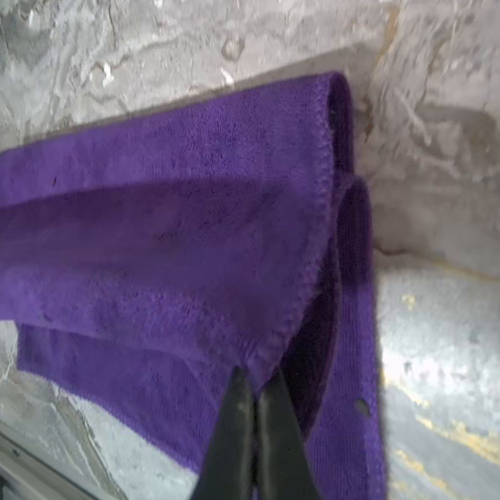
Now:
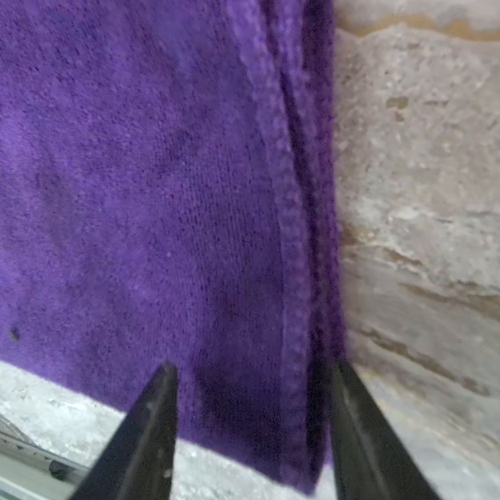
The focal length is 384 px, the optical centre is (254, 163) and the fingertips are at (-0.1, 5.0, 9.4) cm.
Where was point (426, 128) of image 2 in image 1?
[427, 317]
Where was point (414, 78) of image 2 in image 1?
[418, 285]
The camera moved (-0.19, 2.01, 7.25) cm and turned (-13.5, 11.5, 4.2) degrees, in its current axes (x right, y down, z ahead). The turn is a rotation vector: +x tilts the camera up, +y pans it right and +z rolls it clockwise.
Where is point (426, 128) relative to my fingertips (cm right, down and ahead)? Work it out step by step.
Same point in image 1: (427, 317)
Lens distortion: small
Without the rotation = (427, 317) rotated by (13.5, -11.5, -4.2) degrees = (340, 204)
Parallax in x = 340 - 426 = -86 px
Pixels from centre = 340 - 254 = 86 px
Depth = (focal length * move right - pixels from centre * move ahead) / parallax = (384 * (-0.19) - 86 * 7.25) / (-86) = (-72.96 - 623.5) / (-86) = -696.46 / (-86) = 8.1 cm
Right of the camera = (x - centre x) * depth / focal length = (426 - 254) * 8.1 / 384 = 3.6 cm
Down from the camera = (y - centre y) * depth / focal length = (128 - 163) * 8.1 / 384 = -0.7 cm
Offset = (right, down, depth) - fingertips = (3.6, -0.7, 8.1) - (-0.1, 5.0, 9.4) = (3.7, -5.7, -1.3) cm
Between the fingers? no
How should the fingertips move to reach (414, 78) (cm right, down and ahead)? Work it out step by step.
Same point in image 1: (418, 285)
Lens distortion: small, but non-square pixels can throw off triangulation
Depth ~ 8.0 cm
Right of the camera = (x - centre x) * depth / focal length = (414 - 254) * 8.0 / 384 = 3.3 cm
Down from the camera = (y - centre y) * depth / focal length = (78 - 163) * 8.0 / 384 = -1.8 cm
Offset = (right, down, depth) - fingertips = (3.3, -1.8, 8.0) - (-0.1, 5.0, 9.4) = (3.4, -6.8, -1.4) cm
Between the fingers? no
